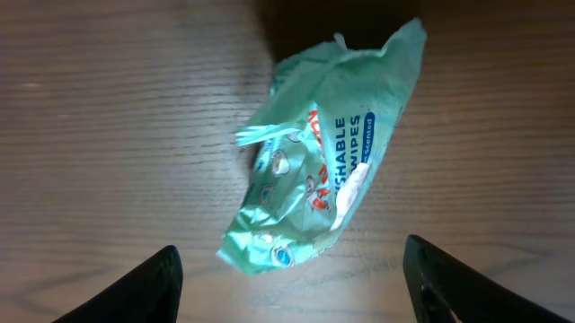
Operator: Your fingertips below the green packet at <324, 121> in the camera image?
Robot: yes
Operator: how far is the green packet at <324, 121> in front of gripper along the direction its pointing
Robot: 0.5 in
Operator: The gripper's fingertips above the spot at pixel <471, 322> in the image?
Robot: yes
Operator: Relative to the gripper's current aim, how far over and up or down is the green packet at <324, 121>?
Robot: right: 0.5 in / up: 1.8 in
